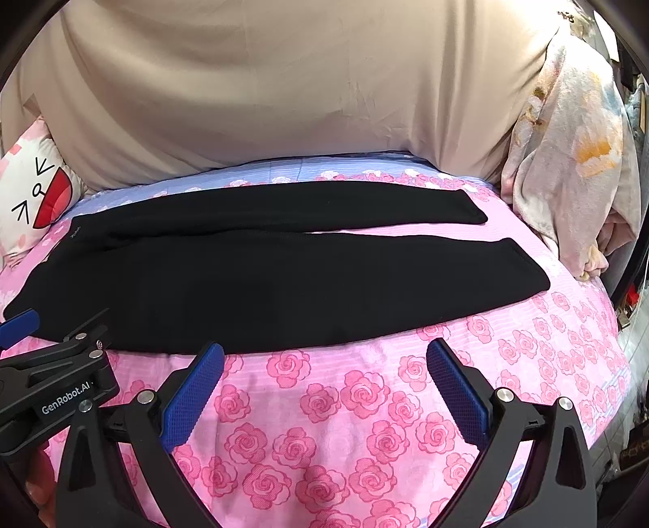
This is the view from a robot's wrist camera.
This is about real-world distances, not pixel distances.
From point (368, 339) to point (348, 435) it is 3.3 inches.
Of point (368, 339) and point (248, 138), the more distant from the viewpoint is point (248, 138).
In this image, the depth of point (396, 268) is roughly 10.4 inches.
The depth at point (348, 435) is 5.7 inches.
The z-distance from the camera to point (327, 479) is 4.7 inches.
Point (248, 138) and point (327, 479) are 20.7 inches apart.
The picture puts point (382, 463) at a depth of 5.0 inches.
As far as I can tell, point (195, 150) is 17.4 inches from the camera.
